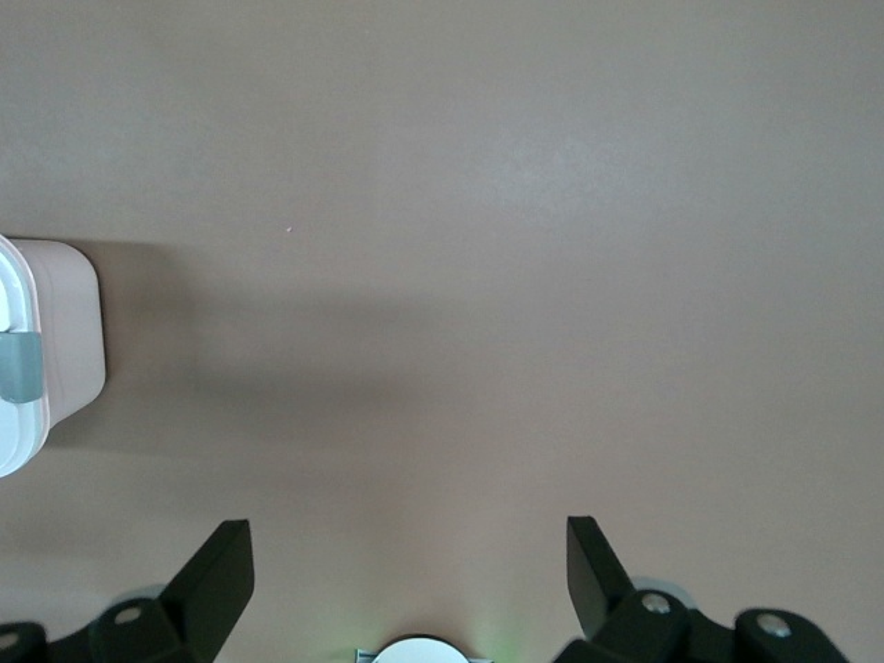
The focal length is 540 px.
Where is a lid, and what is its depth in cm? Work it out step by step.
Position in the image: (22, 394)
Edges: (24, 258), (24, 463)
Size in the image = 463 - 258 = 205 px
Real size ≈ 19.4 cm
Distance from the camera = focal length × real size / size in the image = 540 × 19.4 / 205 = 51.1 cm
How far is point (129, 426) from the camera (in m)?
0.657
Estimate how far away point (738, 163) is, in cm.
58.0
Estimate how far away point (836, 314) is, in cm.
61.0
